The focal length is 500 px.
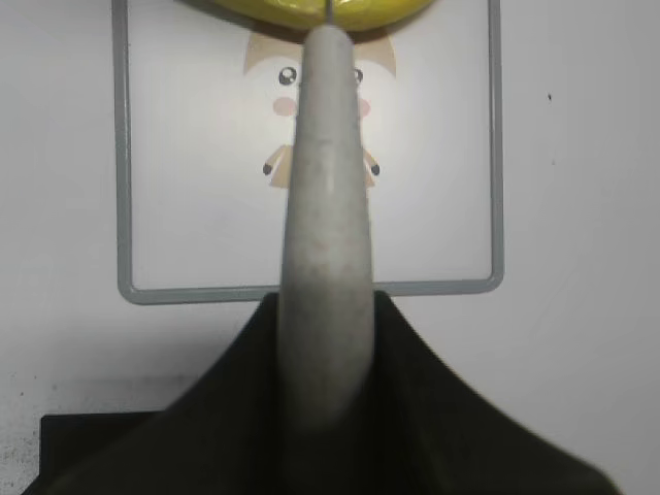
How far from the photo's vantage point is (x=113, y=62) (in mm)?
283

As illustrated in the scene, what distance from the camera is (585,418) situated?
0.315m

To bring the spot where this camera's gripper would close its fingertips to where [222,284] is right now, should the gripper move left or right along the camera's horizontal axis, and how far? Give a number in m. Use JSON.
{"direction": "left", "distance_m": 0.061}

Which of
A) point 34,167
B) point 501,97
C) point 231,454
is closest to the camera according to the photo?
point 231,454

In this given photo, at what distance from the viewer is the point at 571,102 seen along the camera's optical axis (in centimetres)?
31.2

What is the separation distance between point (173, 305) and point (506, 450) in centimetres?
25.4

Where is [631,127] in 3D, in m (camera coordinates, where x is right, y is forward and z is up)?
(0.185, 0.316, 0.063)

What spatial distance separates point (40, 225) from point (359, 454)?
0.260 metres

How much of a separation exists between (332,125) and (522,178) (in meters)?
0.242

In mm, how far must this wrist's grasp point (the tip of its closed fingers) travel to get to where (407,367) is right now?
39

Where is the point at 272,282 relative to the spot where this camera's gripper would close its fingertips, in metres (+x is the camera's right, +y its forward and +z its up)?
(-0.033, 0.169, -0.005)

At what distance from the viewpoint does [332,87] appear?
0.336 feet

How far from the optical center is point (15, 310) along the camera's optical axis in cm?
28.0

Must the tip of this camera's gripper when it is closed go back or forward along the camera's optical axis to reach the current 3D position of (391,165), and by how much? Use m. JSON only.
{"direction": "forward", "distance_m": 0.176}

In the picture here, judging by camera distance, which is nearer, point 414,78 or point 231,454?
point 231,454

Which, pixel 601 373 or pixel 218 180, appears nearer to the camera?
pixel 218 180

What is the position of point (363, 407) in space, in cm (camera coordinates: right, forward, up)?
(0.5, 8.5, -3.0)

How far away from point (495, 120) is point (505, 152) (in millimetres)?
20

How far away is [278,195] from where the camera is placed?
29.0 cm

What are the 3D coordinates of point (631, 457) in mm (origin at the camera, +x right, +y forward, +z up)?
(187, 318, -143)

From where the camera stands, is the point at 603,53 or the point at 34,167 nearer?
the point at 34,167

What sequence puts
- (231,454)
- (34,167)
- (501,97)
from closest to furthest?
(231,454) → (34,167) → (501,97)

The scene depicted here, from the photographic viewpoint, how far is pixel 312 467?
0.269 feet

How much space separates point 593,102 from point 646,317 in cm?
13.7

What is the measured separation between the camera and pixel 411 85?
29.8 cm

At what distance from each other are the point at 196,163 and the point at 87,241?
0.074 meters

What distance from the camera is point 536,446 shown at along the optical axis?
0.064 metres
